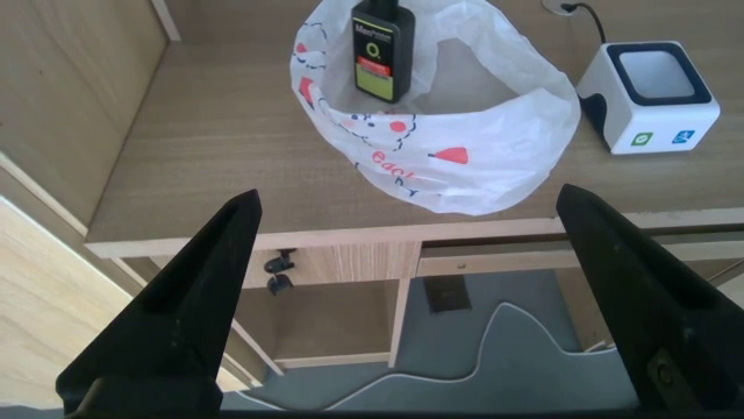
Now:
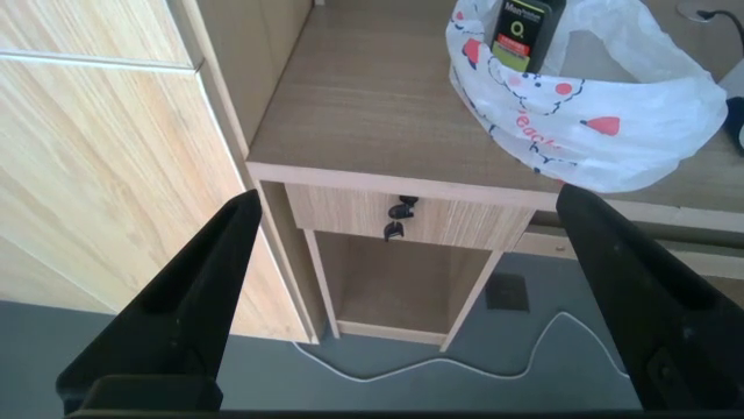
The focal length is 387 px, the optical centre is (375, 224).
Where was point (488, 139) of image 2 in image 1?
[357, 173]
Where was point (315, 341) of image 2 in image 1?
[257, 384]
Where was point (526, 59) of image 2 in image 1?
[389, 80]
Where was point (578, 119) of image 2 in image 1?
[425, 152]
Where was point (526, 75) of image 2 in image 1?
[355, 116]
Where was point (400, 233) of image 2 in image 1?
[287, 284]
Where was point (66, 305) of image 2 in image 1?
out of view
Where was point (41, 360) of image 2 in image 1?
out of view
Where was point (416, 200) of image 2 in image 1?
[294, 251]
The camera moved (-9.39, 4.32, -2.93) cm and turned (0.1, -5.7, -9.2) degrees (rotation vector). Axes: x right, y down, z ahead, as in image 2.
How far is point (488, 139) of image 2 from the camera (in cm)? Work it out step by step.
Same point in image 1: (357, 173)
Lens distortion: small
With the camera's turn undone = (357, 173) rotated by (-0.1, 5.7, 9.2) degrees = (404, 174)
Shift in x = 404 - 488 = -84 px
Pixels from centre = 404 - 375 = 29 px
Depth = (focal length · move right - pixels from centre · move ahead) / shift = (387 · (-9.39) - 29 · (-2.93)) / (-84) = (-3633.93 - (-84.97)) / (-84) = -3548.96 / (-84) = 42.2 cm
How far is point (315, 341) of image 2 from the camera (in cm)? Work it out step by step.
Same point in image 1: (257, 384)
Lens distortion: small
With the camera's turn undone = (257, 384) rotated by (-0.1, 5.7, 9.2) degrees = (275, 363)
Shift in x = 275 - 315 = -40 px
Pixels from centre = 275 - 375 = -100 px
Depth = (focal length · move right - pixels from centre · move ahead) / shift = (387 · (-9.39) - (-100) · (-2.93)) / (-40) = (-3633.93 - 293) / (-40) = -3926.93 / (-40) = 98.2 cm
